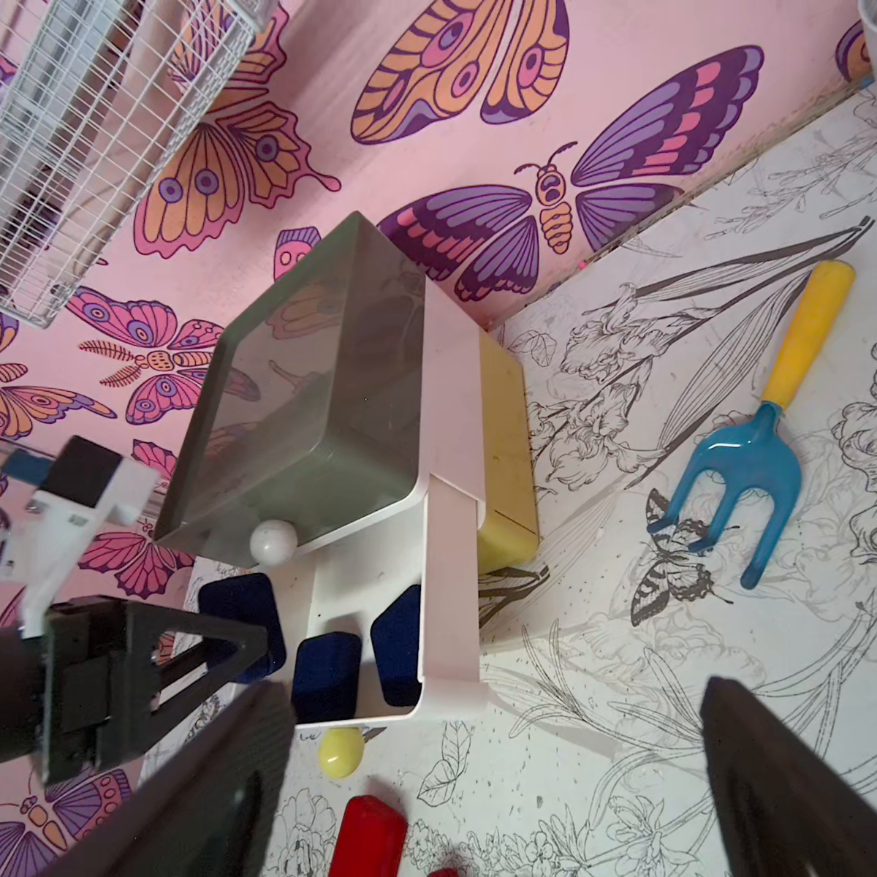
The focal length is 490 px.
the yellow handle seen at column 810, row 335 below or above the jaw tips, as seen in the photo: Above.
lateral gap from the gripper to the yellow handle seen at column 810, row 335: 0.207m to the right.
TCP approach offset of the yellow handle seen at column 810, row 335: 0.257m.
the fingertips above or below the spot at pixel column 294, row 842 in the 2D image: Above.
